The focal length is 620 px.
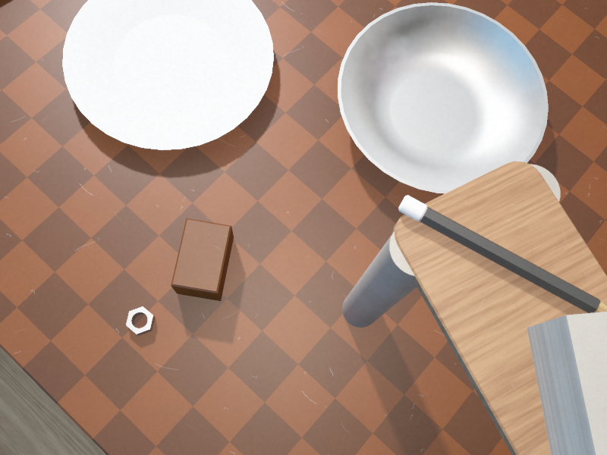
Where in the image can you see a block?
[202, 259]

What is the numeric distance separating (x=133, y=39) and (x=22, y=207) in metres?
0.181

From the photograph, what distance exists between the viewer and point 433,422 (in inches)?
19.16

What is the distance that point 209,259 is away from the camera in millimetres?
475

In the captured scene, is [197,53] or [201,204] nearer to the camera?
[201,204]

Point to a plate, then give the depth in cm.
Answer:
(168, 68), 55.7 cm

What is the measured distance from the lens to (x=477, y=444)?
0.484 metres

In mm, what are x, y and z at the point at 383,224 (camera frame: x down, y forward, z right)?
(-3, 531, 69)

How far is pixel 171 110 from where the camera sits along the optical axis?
54.5 cm

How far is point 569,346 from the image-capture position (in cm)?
26.6

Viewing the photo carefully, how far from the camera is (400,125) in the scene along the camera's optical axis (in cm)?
55.5

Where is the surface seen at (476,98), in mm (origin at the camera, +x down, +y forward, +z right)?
(-119, 567, 160)

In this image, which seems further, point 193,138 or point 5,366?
point 5,366

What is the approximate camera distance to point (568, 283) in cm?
30.8

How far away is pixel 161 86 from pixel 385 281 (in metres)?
0.311

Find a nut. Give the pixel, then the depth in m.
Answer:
(134, 315), 0.488 m

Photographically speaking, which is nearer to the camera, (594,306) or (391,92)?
(594,306)

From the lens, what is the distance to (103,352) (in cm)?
48.7

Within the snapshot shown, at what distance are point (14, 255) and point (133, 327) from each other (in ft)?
0.391

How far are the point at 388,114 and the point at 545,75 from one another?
0.160 meters

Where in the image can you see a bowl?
(441,95)
